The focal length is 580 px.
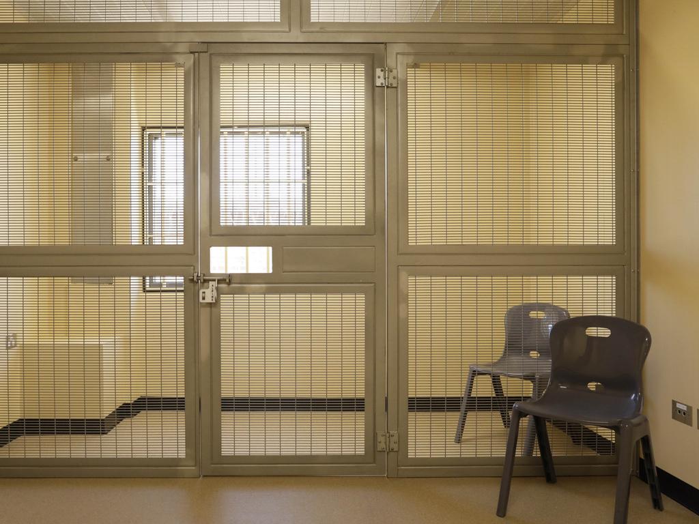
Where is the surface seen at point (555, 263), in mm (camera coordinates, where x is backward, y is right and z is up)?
(-3008, 1065, -5)

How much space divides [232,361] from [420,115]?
1.59 metres

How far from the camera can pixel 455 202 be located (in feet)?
9.84

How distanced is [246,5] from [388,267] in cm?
154

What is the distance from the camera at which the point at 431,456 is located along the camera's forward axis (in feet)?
9.86

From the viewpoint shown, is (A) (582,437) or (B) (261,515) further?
(A) (582,437)

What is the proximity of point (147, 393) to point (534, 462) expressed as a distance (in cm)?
202

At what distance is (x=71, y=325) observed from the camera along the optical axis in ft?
9.78

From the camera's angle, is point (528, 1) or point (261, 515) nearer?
point (261, 515)

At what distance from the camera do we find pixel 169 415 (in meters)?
3.00

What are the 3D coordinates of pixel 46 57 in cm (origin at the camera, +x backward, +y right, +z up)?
(-299, -156, 105)

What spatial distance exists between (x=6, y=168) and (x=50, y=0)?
90 centimetres

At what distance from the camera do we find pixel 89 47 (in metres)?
2.98

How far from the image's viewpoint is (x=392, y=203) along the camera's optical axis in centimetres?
300

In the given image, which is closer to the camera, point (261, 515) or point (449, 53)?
point (261, 515)

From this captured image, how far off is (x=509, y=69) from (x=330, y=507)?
233cm

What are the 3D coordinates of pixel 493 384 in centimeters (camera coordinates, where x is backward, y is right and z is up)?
(-300, 74, -63)

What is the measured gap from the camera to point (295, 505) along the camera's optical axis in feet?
8.68

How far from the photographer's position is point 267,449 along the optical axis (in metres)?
2.98

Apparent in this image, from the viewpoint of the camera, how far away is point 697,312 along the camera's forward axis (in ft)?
8.59

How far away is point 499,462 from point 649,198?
5.08 feet
